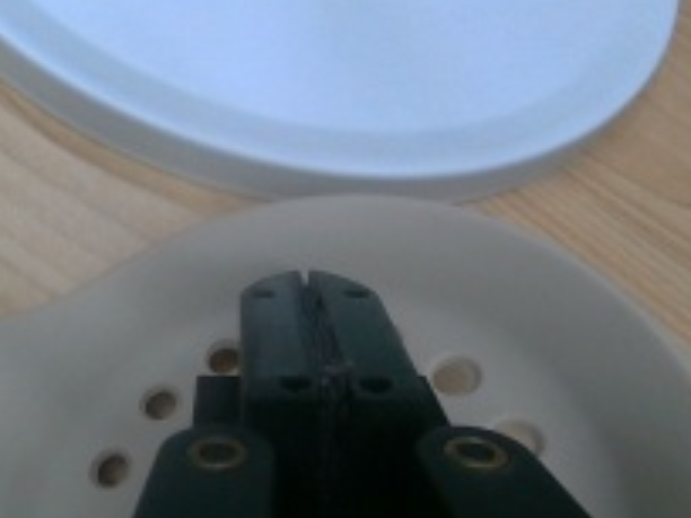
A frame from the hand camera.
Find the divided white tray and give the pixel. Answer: no divided white tray in this image
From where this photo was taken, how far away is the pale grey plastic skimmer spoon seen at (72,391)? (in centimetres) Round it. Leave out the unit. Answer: 11
